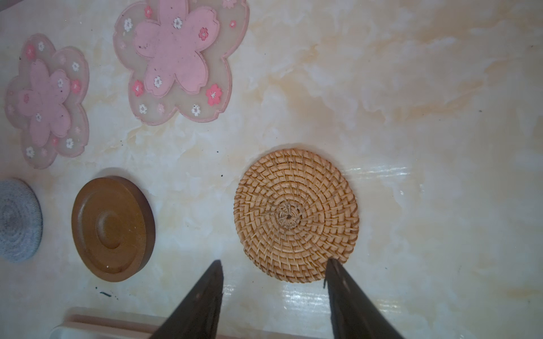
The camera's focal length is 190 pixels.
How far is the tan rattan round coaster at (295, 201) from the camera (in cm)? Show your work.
Real span ≈ 10.8 cm
Opposite edges: (245, 252), (345, 179)
Span in pixels = √((345 − 245)² + (252 − 179)²) = 124 px
Distance = focal length × real span / span in pixels = 190 × 10.8 / 124 = 16.5 cm
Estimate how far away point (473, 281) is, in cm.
13.6
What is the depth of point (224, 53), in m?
0.177
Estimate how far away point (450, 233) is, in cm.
13.9
